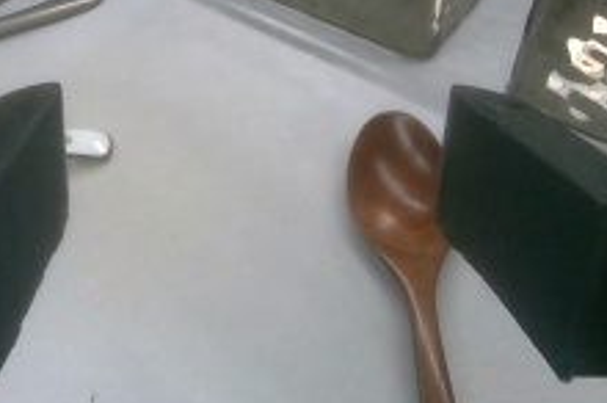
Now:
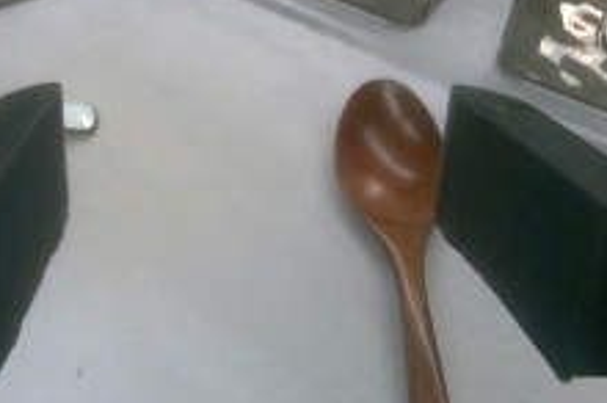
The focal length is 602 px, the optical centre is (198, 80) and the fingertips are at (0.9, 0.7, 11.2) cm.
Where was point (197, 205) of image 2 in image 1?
[209, 233]
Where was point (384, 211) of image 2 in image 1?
[396, 242]
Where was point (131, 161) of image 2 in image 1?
[143, 188]
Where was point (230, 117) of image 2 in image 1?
[242, 146]
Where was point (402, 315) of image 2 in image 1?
[414, 346]
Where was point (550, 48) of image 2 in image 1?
[558, 83]
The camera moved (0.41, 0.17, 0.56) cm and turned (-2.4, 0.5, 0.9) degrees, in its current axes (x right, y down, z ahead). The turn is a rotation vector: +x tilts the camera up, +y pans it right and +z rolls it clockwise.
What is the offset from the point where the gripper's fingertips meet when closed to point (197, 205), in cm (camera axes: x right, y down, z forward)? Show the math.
In image 1: (209, 233)
Lens distortion: small
With the camera's turn undone = (209, 233) rotated by (2.4, -0.5, -0.9) degrees = (206, 206)
Disparity in x = 206 - 197 = 9 px, too small to triangulate
Depth ≈ 24.0 cm
Right of the camera = (x - centre x) * depth / focal length = (197 - 198) * 24.0 / 602 = 0.0 cm
Down from the camera = (y - centre y) * depth / focal length = (205 - 80) * 24.0 / 602 = 5.0 cm
From the fingertips = (right, down, depth) - fingertips = (0.0, 5.0, 24.0) - (0.9, 0.7, 11.2) = (-0.9, 4.3, 12.8) cm
Between the fingers? no
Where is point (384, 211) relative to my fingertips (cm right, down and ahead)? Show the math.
In image 1: (396, 242)
Lens distortion: small
With the camera's turn undone = (396, 242) rotated by (2.4, -0.5, -0.9) degrees = (391, 212)
Disparity in x = 391 - 384 = 7 px, too small to triangulate
Depth ≈ 21.5 cm
Right of the camera = (x - centre x) * depth / focal length = (384 - 198) * 21.5 / 602 = 6.6 cm
Down from the camera = (y - centre y) * depth / focal length = (211 - 80) * 21.5 / 602 = 4.7 cm
From the fingertips = (right, down, depth) - fingertips = (6.6, 4.7, 21.5) - (0.9, 0.7, 11.2) = (5.7, 4.0, 10.3) cm
Between the fingers? no
